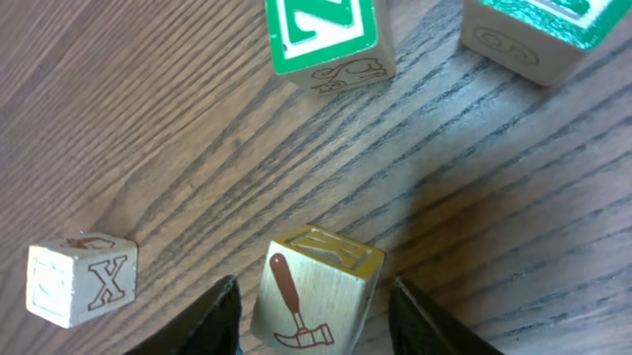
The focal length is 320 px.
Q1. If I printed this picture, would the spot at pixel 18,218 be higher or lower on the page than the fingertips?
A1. Higher.

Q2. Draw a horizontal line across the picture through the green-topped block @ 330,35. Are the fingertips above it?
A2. No.

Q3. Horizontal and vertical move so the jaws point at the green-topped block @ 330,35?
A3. Right by 0.5 cm, up by 7.0 cm.

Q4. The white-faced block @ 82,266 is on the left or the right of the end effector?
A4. Left.

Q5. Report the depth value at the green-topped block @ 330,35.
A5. ~8.3 cm.

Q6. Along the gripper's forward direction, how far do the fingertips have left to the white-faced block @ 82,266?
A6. ~3.1 cm.

